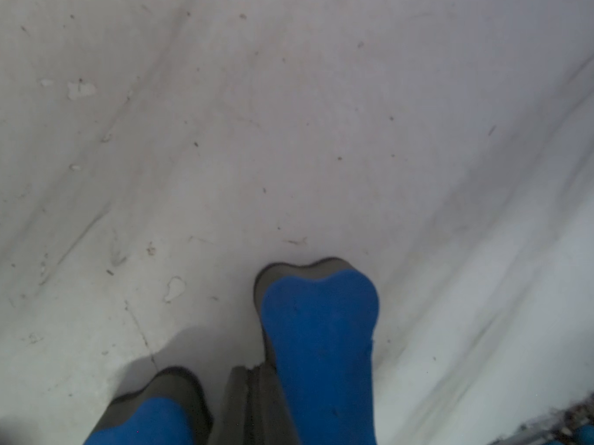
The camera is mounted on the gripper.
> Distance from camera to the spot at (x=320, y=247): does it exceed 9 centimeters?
yes
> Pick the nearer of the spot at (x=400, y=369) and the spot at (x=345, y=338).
the spot at (x=345, y=338)
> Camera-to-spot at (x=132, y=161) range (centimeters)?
~9.6 centimeters
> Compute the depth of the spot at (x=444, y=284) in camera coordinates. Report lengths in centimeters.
~12.3 centimeters
